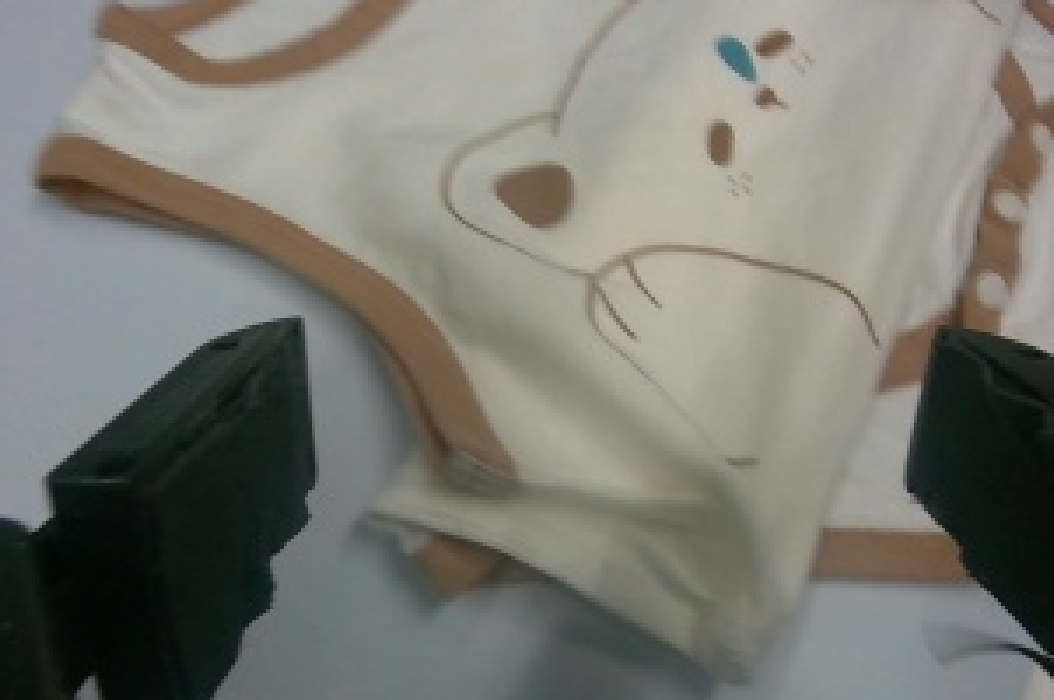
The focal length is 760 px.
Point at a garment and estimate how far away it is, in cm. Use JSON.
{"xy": [572, 134], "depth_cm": 20.8}
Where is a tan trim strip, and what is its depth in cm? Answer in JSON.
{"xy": [92, 173], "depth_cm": 18.8}
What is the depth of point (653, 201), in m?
0.199
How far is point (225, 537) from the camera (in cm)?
7.3
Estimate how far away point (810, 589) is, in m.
0.157
